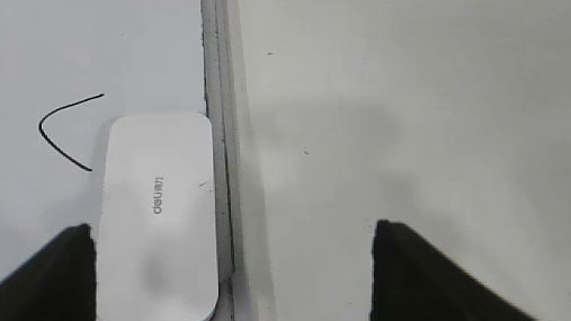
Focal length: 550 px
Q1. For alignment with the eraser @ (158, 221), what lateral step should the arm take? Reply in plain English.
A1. Lining my fingers up with the eraser @ (158, 221) takes a sideways move of 3.6 centimeters to the left.

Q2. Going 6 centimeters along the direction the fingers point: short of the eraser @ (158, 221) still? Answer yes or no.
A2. yes

